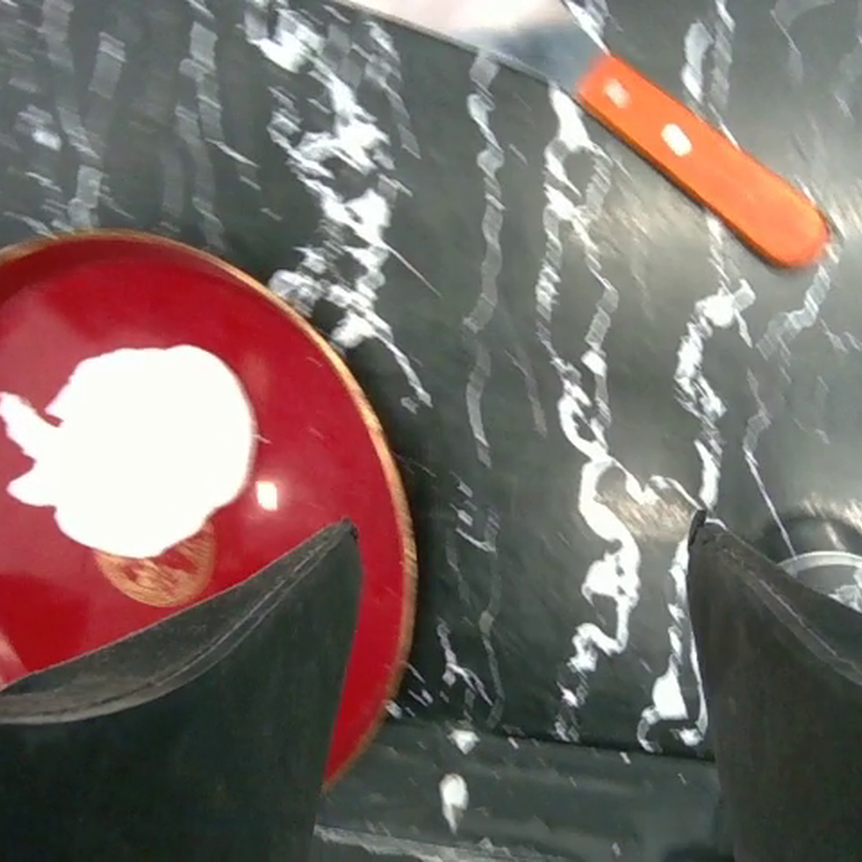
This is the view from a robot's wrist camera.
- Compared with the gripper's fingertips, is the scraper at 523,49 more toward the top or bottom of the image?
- Top.
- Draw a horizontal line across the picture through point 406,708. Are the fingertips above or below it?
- Above.
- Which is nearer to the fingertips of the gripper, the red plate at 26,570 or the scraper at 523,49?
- The scraper.
